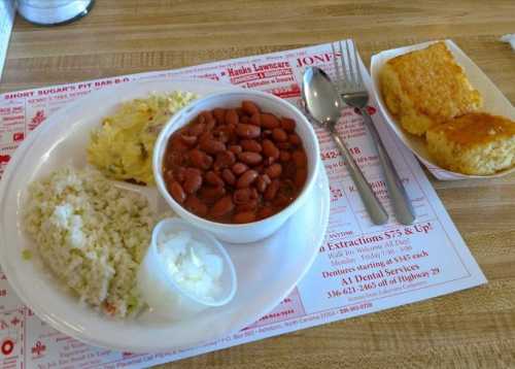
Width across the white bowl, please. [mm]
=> 112 mm
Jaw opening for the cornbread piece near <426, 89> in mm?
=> 75 mm
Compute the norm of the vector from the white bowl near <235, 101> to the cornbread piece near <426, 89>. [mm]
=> 161 mm
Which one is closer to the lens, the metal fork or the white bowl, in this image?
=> the white bowl
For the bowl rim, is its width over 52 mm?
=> yes
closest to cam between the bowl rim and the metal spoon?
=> the bowl rim
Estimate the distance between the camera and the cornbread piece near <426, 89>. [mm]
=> 559 mm
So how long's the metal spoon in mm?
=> 144 mm
